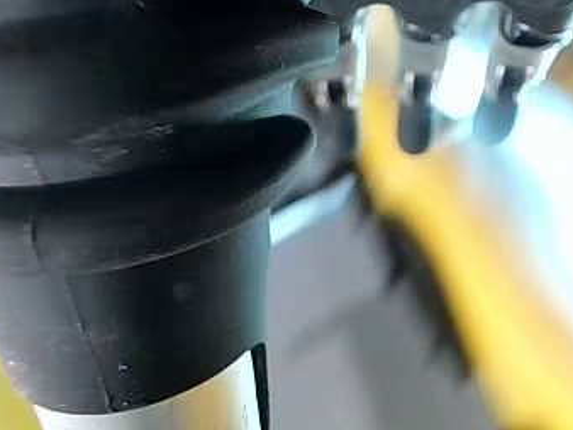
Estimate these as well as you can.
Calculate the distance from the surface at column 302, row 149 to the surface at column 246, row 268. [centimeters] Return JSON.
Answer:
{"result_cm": 1.8}
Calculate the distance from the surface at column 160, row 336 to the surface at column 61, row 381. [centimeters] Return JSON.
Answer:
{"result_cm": 1.5}
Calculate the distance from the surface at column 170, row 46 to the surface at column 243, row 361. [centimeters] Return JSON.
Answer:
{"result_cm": 5.0}
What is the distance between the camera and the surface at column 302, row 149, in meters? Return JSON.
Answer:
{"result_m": 0.068}
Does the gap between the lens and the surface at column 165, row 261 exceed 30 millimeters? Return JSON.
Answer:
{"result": true}
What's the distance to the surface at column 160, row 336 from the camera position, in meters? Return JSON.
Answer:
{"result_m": 0.070}
